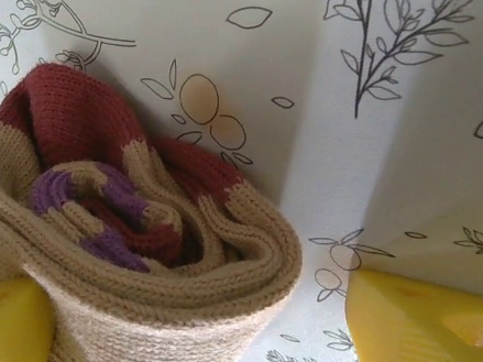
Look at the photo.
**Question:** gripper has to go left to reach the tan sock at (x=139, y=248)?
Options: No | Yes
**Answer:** Yes

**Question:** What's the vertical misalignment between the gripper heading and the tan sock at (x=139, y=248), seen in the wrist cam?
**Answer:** Up by 1.1 centimeters.

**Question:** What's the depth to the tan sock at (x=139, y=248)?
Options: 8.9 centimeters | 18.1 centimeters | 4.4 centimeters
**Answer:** 8.9 centimeters

